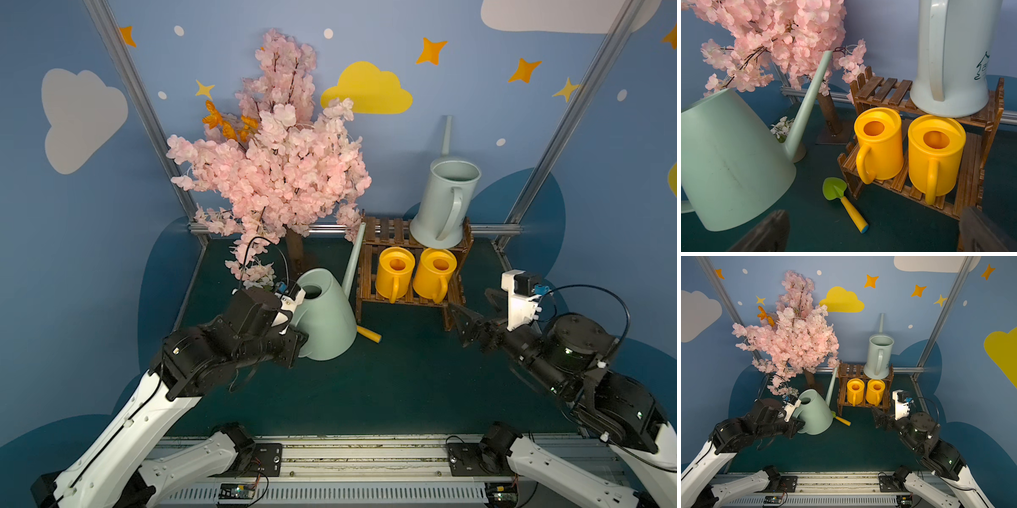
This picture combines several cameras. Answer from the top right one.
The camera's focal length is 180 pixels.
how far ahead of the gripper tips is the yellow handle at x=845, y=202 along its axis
Roughly 0.293 metres ahead of the tips.
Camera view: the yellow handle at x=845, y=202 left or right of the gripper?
Left, I think.
